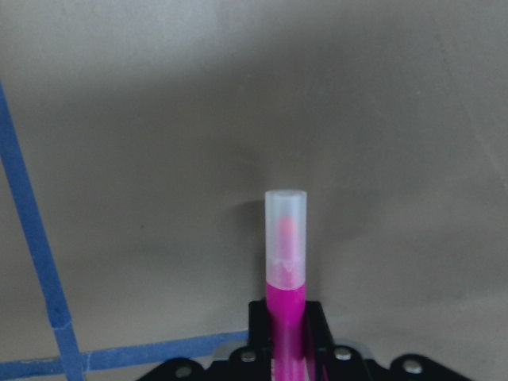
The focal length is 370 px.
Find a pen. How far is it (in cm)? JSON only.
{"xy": [284, 205], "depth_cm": 13.7}
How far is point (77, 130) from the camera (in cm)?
15.5
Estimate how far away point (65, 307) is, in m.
0.169
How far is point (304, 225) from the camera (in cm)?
14.2
